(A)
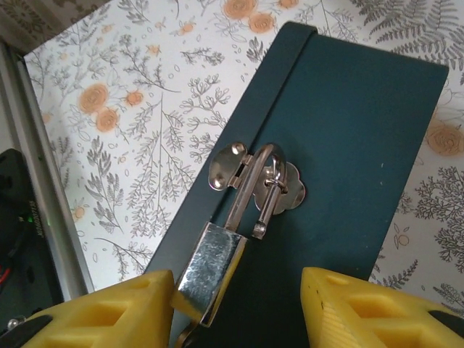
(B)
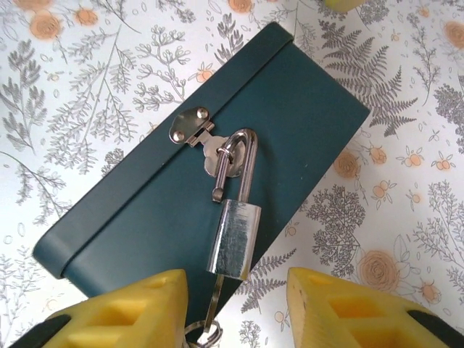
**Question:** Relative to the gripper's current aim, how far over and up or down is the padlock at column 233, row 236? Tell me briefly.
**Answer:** The offset is 0.1 centimeters to the left and 0.5 centimeters up.

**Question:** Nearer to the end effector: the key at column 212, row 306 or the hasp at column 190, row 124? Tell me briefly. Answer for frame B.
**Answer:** The key is the closer one.

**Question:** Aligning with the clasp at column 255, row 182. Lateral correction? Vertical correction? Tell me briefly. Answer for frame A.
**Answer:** About 0.7 centimeters to the right and 2.7 centimeters up.

